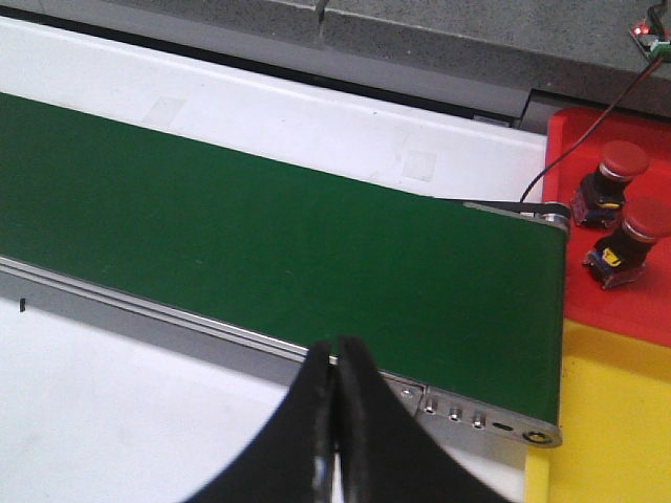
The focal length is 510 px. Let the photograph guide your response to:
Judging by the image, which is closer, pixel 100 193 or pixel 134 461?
pixel 134 461

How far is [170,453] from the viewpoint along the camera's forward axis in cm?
34.3

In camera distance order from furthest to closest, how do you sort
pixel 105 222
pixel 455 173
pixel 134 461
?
pixel 455 173
pixel 105 222
pixel 134 461

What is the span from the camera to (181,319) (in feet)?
1.099

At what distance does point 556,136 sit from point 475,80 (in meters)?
0.097

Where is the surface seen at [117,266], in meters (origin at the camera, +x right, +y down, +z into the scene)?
(-0.144, 0.018, 0.349)

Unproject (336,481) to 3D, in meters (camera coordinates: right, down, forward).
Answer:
(0.002, 0.126, 0.270)

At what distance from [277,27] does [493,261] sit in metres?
0.345

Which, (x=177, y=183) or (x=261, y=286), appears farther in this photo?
(x=177, y=183)

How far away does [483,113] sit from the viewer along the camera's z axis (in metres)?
0.565

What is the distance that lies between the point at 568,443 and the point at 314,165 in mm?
322

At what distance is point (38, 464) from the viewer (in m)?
0.336

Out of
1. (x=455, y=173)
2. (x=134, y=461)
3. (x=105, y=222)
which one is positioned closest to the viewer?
(x=134, y=461)

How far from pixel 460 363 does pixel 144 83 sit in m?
0.472

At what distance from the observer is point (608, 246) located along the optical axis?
16.14 inches

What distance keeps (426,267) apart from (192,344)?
0.594 feet

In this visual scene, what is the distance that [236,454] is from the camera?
34.3 centimetres

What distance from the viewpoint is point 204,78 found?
596 millimetres

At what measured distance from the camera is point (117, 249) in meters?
0.358

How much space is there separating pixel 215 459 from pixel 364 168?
29.7 centimetres

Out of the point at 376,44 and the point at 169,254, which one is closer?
the point at 169,254

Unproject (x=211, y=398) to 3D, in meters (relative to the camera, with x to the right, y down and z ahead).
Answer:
(-0.085, 0.112, 0.365)

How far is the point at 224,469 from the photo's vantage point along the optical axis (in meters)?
0.068
